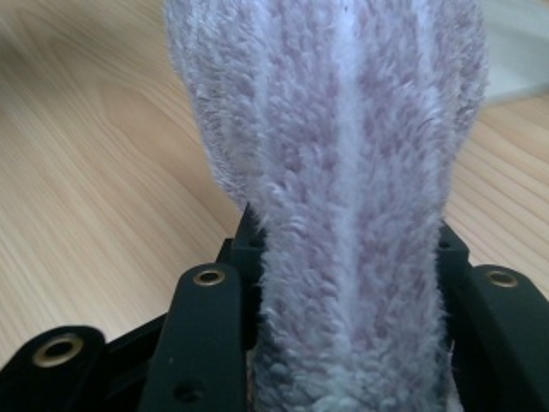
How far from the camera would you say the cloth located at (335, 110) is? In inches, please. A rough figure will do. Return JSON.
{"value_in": 3}
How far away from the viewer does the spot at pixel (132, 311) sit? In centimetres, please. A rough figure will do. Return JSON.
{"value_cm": 14}
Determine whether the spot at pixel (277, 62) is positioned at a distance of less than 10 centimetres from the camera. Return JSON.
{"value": true}
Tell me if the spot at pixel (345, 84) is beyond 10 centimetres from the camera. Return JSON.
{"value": false}
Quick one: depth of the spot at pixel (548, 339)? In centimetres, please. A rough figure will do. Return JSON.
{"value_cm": 5}
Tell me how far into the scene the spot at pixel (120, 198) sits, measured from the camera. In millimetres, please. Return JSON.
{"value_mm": 168}
